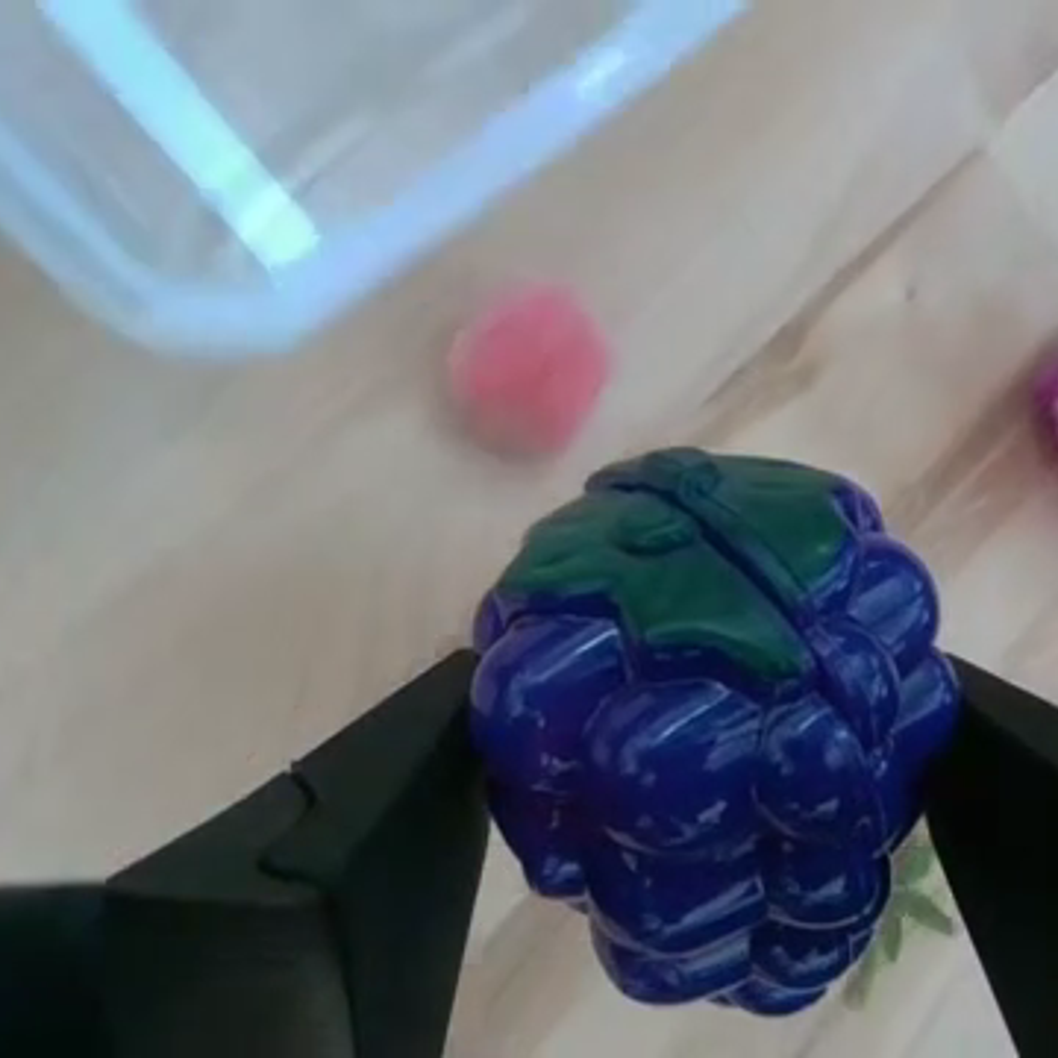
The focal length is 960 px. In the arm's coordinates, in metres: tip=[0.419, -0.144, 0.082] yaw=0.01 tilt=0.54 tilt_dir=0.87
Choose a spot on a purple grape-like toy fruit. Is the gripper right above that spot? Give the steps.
Purple grape-like toy fruit: pixel (709, 721)
Spot straight below the gripper: (718, 702)
Offset right in the image ≈ -0.016 m
Offset up in the image ≈ 0.003 m
Image right, in the arm's axes = (cos(yaw), sin(yaw)) = (cos(0.01), sin(0.01)) = (1.000, 0.010)
Image up, in the arm's axes = (-sin(yaw), cos(yaw)) = (-0.010, 1.000)
Move = offset right × image right + offset up × image up = -0.016 × (1.000, 0.010) + 0.003 × (-0.010, 1.000) = (-0.016, 0.003) m
Goal = tip + move = (0.419, -0.144) + (-0.016, 0.003) = (0.403, -0.141) m
Length of the move = √((-0.016)² + 0.003²) = 0.016 m
Lined up (within 0.02 m)? 0.016 < 0.02, so yes
